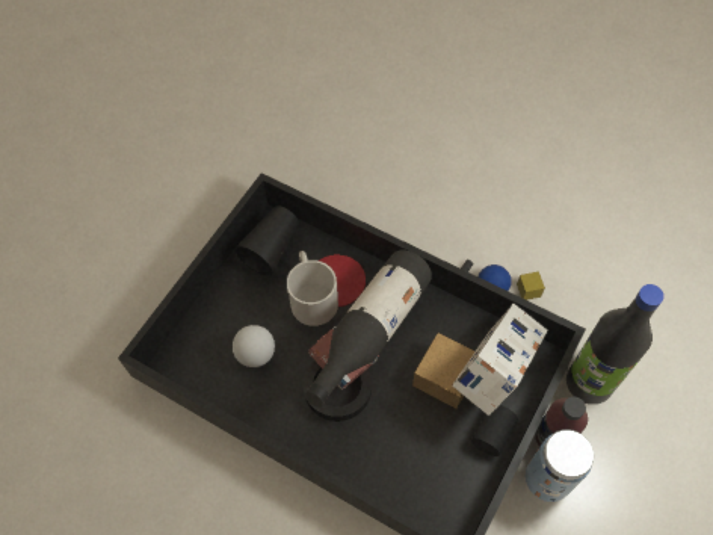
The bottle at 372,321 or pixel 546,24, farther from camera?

pixel 546,24

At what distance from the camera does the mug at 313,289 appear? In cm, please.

130.2

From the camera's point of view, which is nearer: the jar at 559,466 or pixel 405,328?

jar at 559,466

